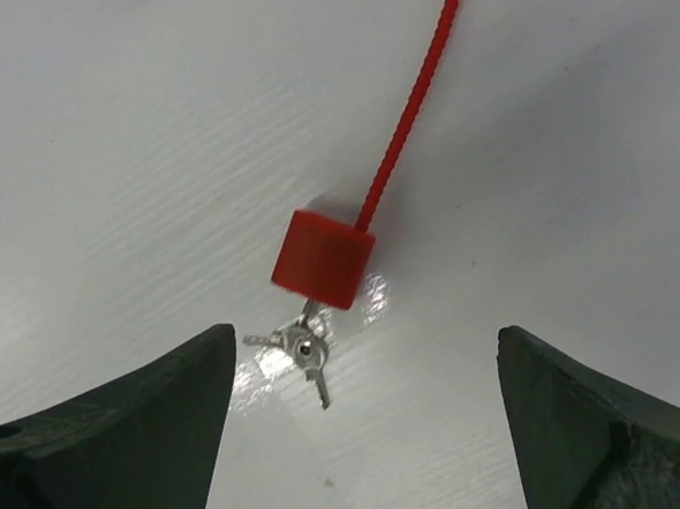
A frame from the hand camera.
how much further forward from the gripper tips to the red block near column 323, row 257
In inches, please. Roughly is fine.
About 2 in
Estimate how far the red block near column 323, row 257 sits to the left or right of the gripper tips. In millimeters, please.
17 mm to the left
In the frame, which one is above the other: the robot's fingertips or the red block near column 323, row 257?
The red block near column 323, row 257
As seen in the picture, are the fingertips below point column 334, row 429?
No
